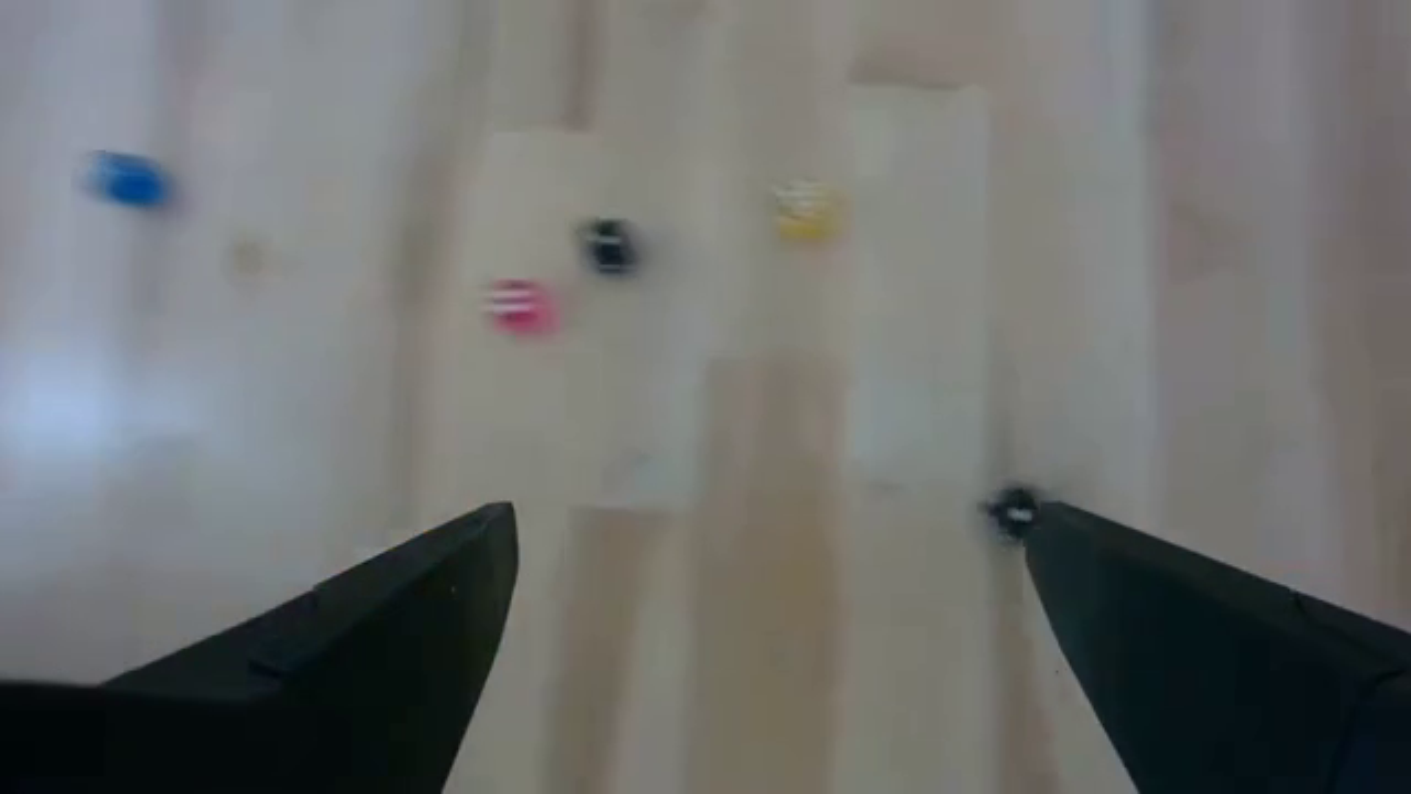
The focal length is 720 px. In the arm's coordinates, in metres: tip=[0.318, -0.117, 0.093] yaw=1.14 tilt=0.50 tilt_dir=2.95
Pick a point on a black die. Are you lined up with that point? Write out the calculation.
Black die: at (605, 234)
Where the gripper would land: (791, 514)
Offset right in the image ≈ -0.058 m
Offset up in the image ≈ 0.088 m
Image right, in the arm's axes = (cos(yaw), sin(yaw)) = (cos(1.14), sin(1.14)) = (0.418, 0.909)
Image up, in the arm's axes = (-sin(yaw), cos(yaw)) = (-0.909, 0.418)
Move = offset right * image right + offset up * image up = -0.058 * (0.418, 0.909) + 0.088 * (-0.909, 0.418) = (-0.104, -0.016) m
Target = tip + move = (0.318, -0.117) + (-0.104, -0.016) = (0.214, -0.133) m
Length of the move = sqrt((-0.104)^2 + (-0.016)^2) = 0.105 m
Lined up (within 0.02 m)? 0.105 >= 0.02, so no
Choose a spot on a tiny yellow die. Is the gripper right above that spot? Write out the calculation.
Tiny yellow die: at (805, 199)
Where the gripper would land: (791, 514)
Offset right in the image ≈ 0.006 m
Offset up in the image ≈ 0.100 m
Image right, in the arm's axes = (cos(yaw), sin(yaw)) = (cos(1.14), sin(1.14)) = (0.418, 0.909)
Image up, in the arm's axes = (-sin(yaw), cos(yaw)) = (-0.909, 0.418)
Move = offset right * image right + offset up * image up = 0.006 * (0.418, 0.909) + 0.100 * (-0.909, 0.418) = (-0.088, 0.047) m
Target = tip + move = (0.318, -0.117) + (-0.088, 0.047) = (0.230, -0.070) m
Length of the move = sqrt((-0.088)^2 + 0.047^2) = 0.100 m
Lined up (within 0.02 m)? 0.100 >= 0.02, so no
